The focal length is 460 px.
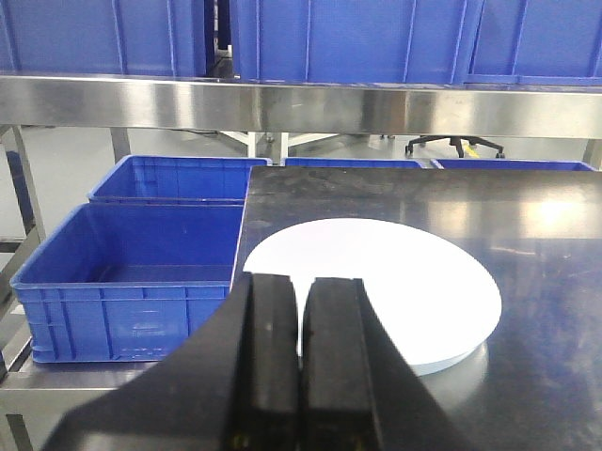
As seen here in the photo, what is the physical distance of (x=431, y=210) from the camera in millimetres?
504

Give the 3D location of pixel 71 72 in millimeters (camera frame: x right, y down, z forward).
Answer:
(-265, -162, 573)

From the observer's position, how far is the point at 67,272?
3.153ft

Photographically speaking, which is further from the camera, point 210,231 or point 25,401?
point 210,231

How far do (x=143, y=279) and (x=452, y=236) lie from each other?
81.5 centimetres

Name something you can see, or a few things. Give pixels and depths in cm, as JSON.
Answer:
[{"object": "table", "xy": [209, 376], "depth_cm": 7.3}]

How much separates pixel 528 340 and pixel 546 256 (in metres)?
0.13

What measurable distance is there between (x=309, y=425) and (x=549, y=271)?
0.39 m

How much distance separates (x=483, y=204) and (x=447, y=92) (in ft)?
0.48

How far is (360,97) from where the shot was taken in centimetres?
55.7

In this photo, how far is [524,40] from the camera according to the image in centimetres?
66.1

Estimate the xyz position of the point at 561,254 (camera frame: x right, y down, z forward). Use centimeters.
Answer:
(24.6, 4.4, 42.7)

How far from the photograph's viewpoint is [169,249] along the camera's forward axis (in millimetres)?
1122

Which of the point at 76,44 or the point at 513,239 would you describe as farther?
the point at 76,44

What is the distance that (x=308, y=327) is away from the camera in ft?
0.30

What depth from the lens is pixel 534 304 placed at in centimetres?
35.6

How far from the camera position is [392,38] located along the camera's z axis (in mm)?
574

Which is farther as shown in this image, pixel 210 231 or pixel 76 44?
pixel 210 231
